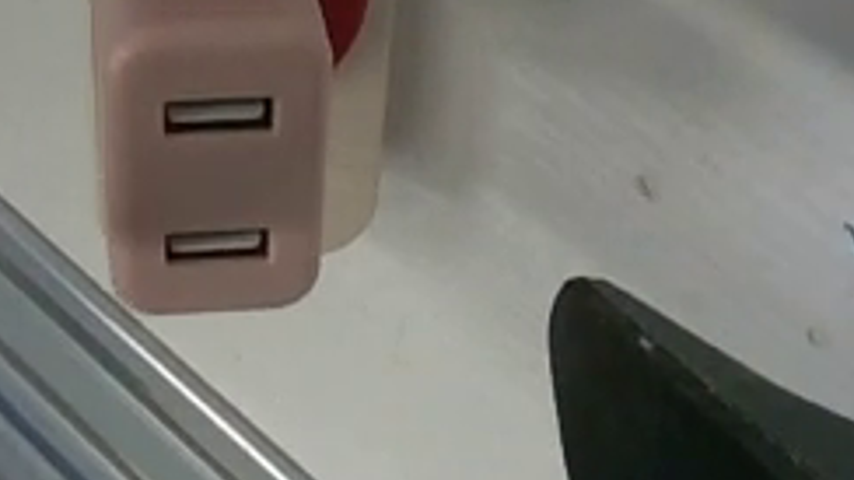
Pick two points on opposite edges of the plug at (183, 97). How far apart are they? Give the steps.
Actual span ≈ 2.7 cm
Edge pixels: (101, 102), (332, 89)
Apparent span = √((332 - 101)² + (102 - 89)²) = 231 px
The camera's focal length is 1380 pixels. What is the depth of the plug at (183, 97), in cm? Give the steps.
Depth = focal length × actual span / apparent span = 1380 × 2.7 / 231 = 16.1 cm
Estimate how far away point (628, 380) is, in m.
0.121
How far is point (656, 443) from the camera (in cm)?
11.3
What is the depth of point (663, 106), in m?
0.204
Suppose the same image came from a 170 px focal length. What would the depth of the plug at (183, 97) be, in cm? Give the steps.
Depth = focal length × actual span / apparent span = 170 × 2.7 / 231 = 2.0 cm
